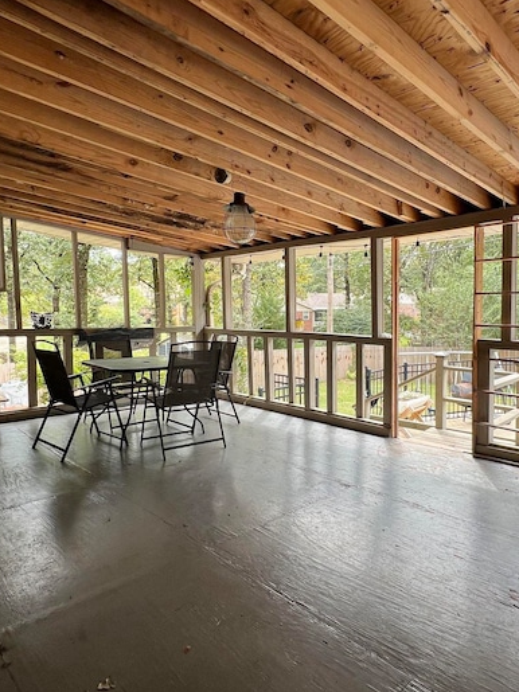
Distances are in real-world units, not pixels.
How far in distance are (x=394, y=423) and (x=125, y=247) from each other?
4627 mm

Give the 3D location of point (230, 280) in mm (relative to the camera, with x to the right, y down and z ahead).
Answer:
(-423, -1113, 7347)

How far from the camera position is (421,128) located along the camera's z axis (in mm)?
2740

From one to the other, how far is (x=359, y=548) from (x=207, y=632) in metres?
0.98

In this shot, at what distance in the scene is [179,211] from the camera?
542 centimetres

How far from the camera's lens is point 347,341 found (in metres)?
5.31

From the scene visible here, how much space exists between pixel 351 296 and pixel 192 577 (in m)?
13.0

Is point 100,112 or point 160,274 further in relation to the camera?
point 160,274

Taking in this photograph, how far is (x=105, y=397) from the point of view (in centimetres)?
479

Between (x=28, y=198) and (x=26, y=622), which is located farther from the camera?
(x=28, y=198)

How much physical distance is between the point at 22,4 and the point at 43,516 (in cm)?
292

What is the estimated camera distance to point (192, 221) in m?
5.74

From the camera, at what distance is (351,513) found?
2.95 meters

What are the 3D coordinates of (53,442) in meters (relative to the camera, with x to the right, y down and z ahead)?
(-2.12, 1.00, 4.90)

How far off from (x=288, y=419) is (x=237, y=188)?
304 cm

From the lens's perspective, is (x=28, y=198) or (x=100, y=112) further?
(x=28, y=198)

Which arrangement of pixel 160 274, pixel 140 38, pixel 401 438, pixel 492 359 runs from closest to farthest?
1. pixel 140 38
2. pixel 492 359
3. pixel 401 438
4. pixel 160 274

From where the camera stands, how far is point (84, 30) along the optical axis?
2.09 m

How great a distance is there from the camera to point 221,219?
5574mm

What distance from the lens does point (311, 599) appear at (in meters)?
2.09

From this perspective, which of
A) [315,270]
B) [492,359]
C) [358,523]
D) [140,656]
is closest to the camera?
[140,656]

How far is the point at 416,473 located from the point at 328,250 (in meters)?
3.85

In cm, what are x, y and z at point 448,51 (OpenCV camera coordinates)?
(94, -146, 203)
